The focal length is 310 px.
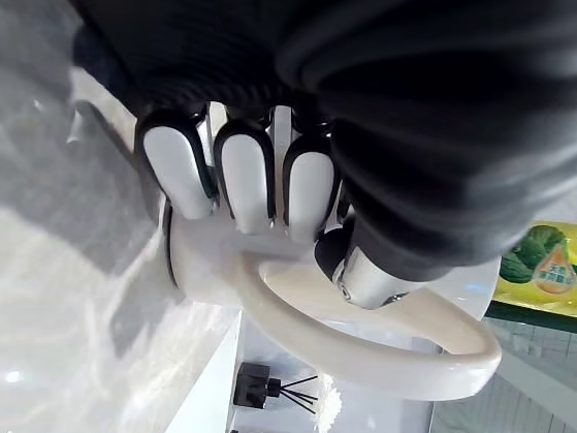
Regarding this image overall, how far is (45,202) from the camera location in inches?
2.86

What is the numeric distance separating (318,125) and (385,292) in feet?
0.167

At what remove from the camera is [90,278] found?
3.59 inches

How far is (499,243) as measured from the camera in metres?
0.064

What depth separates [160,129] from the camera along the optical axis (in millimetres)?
86

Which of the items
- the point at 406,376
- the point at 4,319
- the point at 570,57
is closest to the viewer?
the point at 570,57

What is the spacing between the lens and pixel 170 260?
13.9cm

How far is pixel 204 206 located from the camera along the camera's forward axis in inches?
4.46

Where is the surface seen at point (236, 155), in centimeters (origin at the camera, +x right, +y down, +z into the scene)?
(-1.5, -1.7, 9.1)

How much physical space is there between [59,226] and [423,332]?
0.128 metres

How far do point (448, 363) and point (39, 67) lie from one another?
129mm

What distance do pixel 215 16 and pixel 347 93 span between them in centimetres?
3.0

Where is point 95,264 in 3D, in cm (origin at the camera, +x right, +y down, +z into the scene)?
(-5.7, 1.4, 9.2)

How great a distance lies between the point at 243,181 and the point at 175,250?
5.2 centimetres

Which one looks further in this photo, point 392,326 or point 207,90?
point 392,326

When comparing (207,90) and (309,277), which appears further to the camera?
(309,277)

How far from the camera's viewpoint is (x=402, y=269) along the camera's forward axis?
0.076 m

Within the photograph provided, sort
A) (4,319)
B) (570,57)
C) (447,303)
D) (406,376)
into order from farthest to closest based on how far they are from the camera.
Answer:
(447,303)
(406,376)
(4,319)
(570,57)

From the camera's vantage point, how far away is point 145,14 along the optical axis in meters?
0.065

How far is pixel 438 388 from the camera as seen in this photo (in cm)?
9.2

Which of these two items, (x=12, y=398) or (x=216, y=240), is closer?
(x=12, y=398)

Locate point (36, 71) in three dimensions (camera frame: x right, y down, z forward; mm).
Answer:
(-52, -30, 66)

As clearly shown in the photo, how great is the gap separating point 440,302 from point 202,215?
9.9 centimetres
